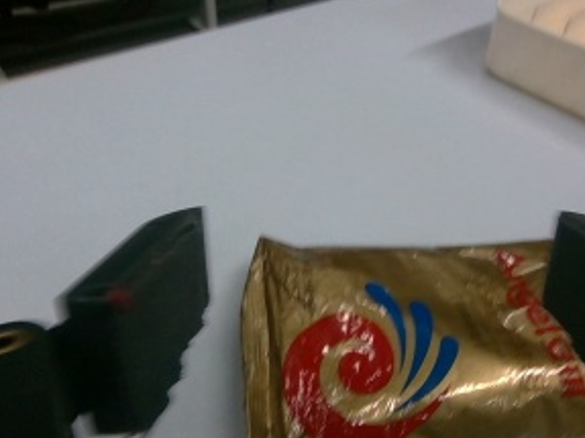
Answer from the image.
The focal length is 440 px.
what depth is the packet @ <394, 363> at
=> Its depth is about 14.1 cm.
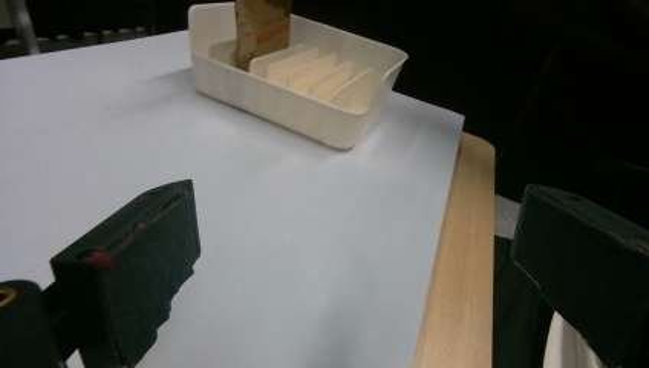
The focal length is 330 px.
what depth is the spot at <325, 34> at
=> Its depth is about 43.2 cm.
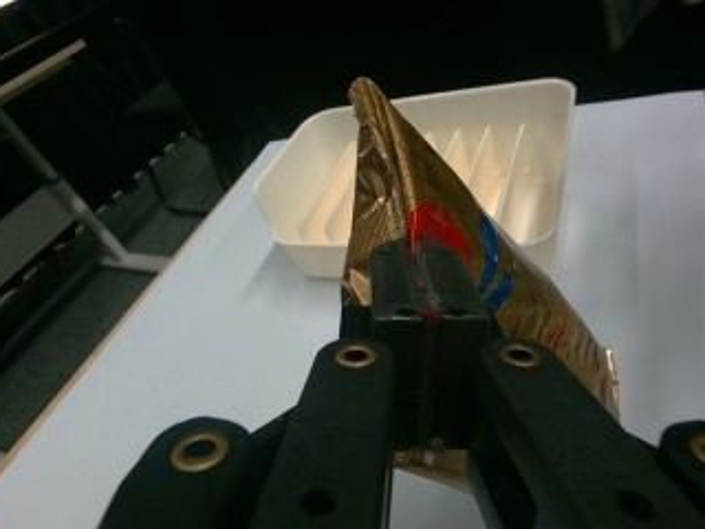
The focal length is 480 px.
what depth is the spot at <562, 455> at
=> Its depth is about 5.3 cm.
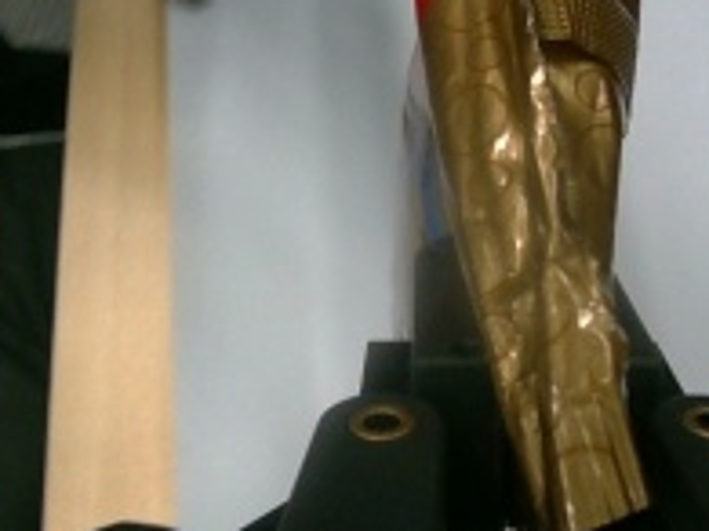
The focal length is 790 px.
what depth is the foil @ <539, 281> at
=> Its depth is about 7.7 cm.
